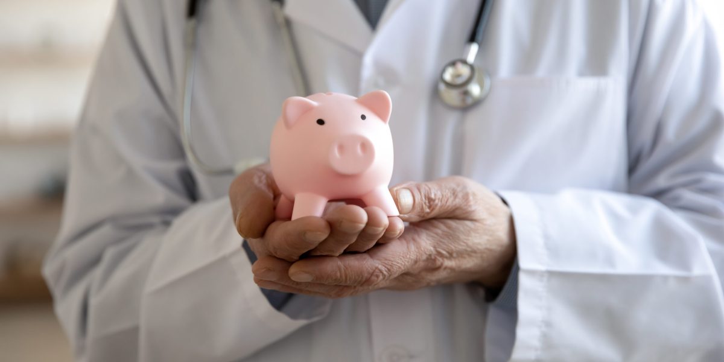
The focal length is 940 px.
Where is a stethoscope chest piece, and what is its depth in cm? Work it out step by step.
Location: (463, 84)
Edges: (437, 84), (489, 83)
Size in the image = sqrt((489 - 437)**2 + (84 - 83)**2) = 52 px
Actual size ~ 4.4 cm
Distance = focal length * actual size / size in the image = 940 * 4.4 / 52 = 79.5 cm
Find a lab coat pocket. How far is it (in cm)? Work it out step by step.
Location: (547, 134)
Edges: (462, 143), (624, 127)
Size in the image = sqrt((624 - 462)**2 + (143 - 127)**2) = 163 px
Actual size ~ 14.1 cm
Distance = focal length * actual size / size in the image = 940 * 14.1 / 163 = 81.3 cm
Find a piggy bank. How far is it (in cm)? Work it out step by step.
Location: (333, 152)
Edges: (275, 210), (391, 108)
Size in the image = sqrt((391 - 275)**2 + (210 - 108)**2) = 154 px
Actual size ~ 10.6 cm
Distance = focal length * actual size / size in the image = 940 * 10.6 / 154 = 64.7 cm
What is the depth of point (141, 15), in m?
0.904
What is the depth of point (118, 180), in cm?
89.8
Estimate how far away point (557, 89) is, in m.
0.807
